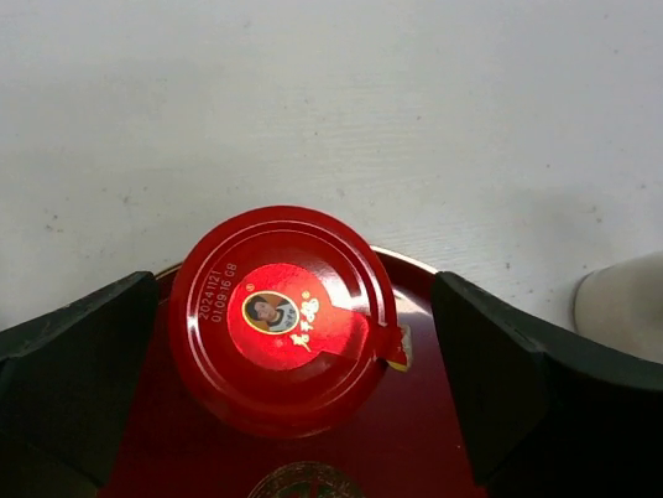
fingertips to the round red tray located at (416, 446): 16.3 centimetres
the red-capped jar located at (280, 316) offset from gripper (L/R): left: 0.3 centimetres
